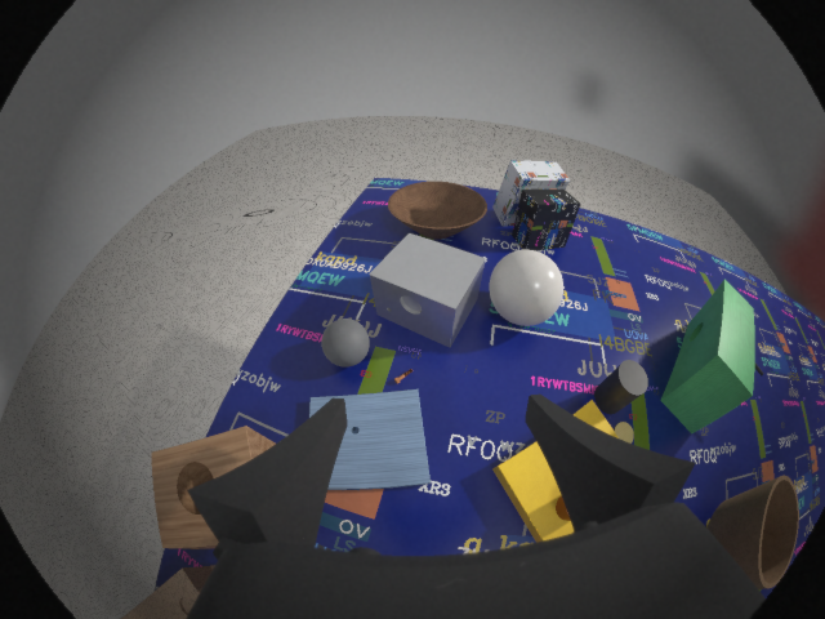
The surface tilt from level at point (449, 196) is 48°.
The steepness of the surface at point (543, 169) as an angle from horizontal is 17°.
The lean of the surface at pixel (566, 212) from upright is 0°.
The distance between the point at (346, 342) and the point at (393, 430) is 2.9 inches.
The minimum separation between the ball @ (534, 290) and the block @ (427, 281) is 0.3 inches.
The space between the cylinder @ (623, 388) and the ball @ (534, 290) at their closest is 2.9 inches.
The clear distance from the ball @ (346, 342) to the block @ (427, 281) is 1.1 inches.
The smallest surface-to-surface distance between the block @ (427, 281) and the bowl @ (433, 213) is 1.2 inches.
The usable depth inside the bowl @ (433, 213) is 1.6 inches.
